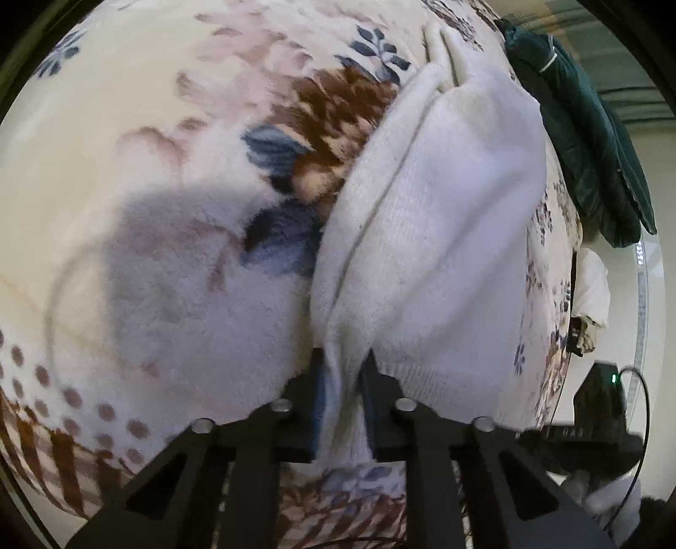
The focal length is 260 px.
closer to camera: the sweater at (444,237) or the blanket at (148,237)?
blanket
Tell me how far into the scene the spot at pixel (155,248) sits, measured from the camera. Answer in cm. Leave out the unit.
8.9
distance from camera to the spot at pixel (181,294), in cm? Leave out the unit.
9.6
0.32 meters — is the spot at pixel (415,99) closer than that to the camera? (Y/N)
Y.
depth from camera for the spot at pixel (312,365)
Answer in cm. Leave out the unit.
10.1
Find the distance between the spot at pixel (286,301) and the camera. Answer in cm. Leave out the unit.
12.2
